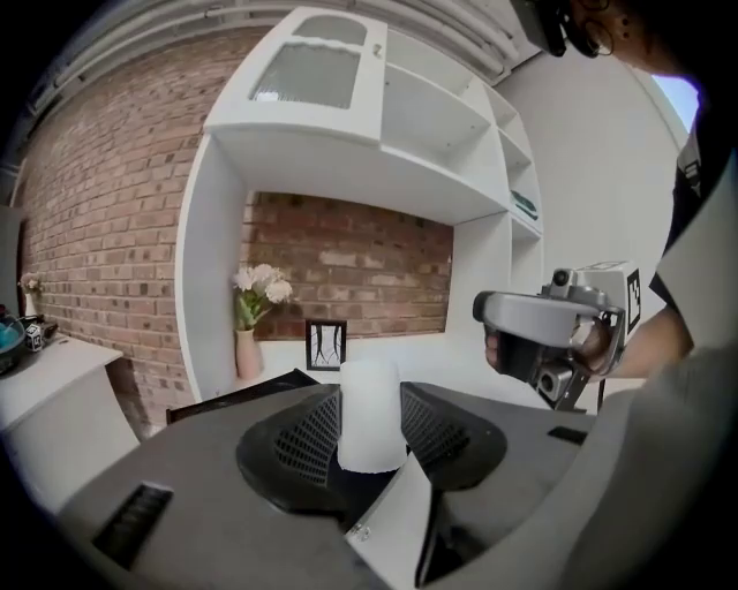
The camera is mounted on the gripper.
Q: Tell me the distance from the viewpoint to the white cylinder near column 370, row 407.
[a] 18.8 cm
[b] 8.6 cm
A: b
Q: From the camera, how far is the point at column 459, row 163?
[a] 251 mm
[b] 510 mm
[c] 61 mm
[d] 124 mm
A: b
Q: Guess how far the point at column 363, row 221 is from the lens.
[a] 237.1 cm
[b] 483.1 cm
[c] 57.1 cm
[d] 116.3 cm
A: c
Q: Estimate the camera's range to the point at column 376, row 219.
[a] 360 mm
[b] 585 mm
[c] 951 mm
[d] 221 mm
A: b
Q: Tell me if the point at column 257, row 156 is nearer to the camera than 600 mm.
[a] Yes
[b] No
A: a
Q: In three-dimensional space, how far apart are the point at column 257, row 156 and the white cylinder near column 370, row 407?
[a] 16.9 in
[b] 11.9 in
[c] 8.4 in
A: a
